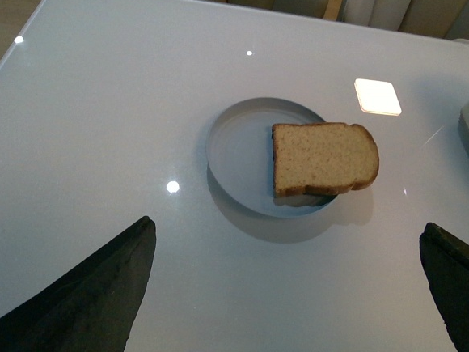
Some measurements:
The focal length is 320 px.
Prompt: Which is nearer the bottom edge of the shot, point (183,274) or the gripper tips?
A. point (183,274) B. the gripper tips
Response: A.

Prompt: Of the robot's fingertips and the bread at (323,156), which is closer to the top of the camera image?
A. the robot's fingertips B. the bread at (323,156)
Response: B.

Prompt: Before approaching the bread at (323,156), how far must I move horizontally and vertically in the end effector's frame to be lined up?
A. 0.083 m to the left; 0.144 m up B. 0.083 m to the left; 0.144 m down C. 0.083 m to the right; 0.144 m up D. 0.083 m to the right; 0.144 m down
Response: D.

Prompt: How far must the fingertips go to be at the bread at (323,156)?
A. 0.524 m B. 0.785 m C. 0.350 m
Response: C.

